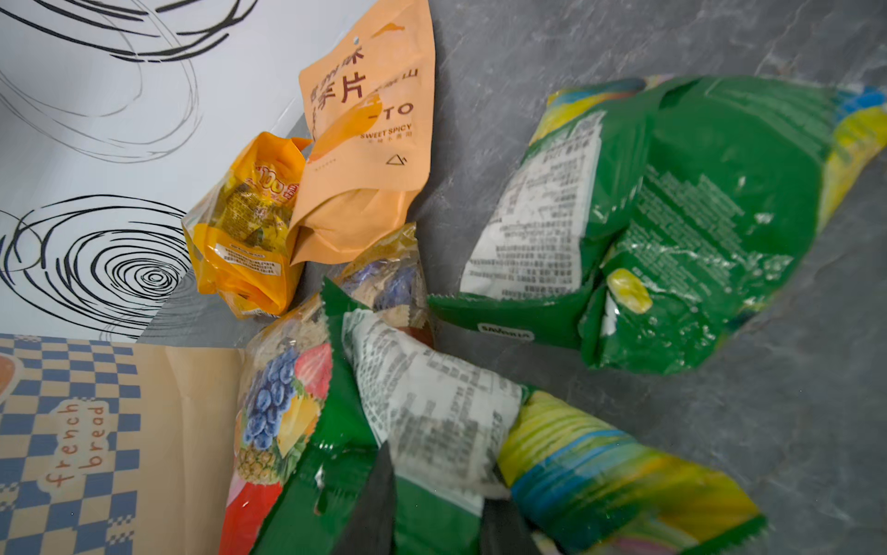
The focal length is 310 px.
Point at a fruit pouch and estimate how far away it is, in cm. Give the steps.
Position in the image: (238, 237)
Endpoints: (237, 316), (248, 145)
Apparent size = sqrt((248 - 237)^2 + (316 - 145)^2) = 171 px
Physical size: about 16.1 cm
Depth = focal length * physical size / apparent size = 310 * 16.1 / 171 = 29.2 cm
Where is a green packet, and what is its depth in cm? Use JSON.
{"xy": [759, 151], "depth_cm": 9.6}
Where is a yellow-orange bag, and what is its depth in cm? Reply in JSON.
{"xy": [389, 68], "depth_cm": 29.1}
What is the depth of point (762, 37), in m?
0.146
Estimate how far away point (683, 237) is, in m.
0.107
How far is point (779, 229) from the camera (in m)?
0.097
